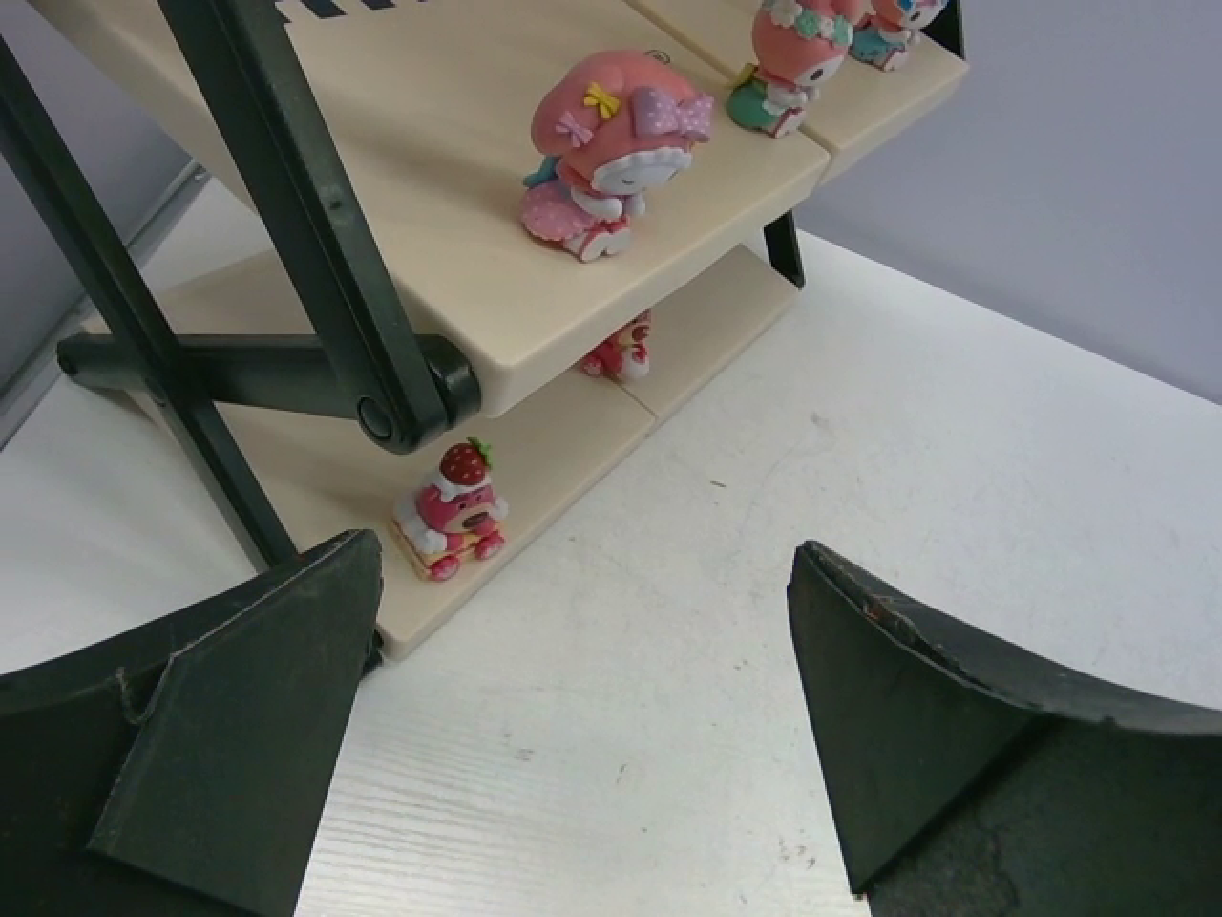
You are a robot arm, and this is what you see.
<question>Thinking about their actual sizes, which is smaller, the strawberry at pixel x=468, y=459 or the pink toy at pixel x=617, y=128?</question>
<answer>The strawberry</answer>
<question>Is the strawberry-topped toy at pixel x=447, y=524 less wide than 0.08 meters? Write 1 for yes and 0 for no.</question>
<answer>1</answer>
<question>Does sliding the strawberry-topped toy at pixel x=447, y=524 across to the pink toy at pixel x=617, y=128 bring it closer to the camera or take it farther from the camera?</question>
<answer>Closer</answer>
